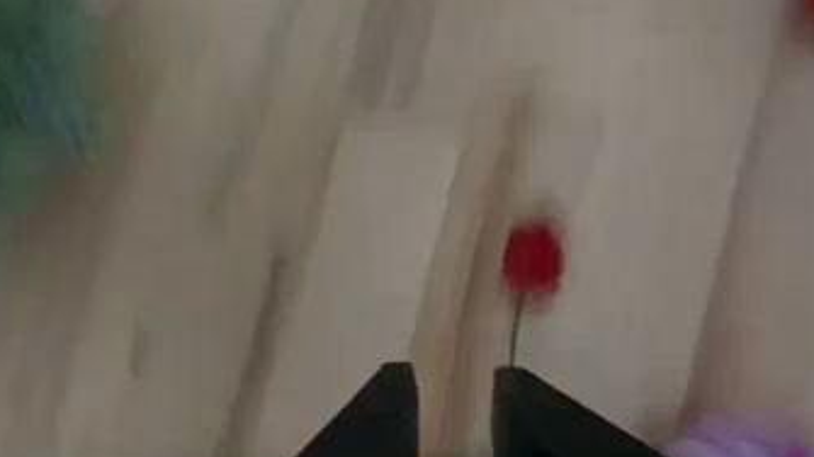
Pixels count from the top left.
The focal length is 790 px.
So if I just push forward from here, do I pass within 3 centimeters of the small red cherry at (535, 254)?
No.
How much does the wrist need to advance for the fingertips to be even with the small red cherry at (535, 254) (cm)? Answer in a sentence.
Looking down the gripper's axis, the fingertips are behind the small red cherry at (535, 254) by 15.7 centimeters.
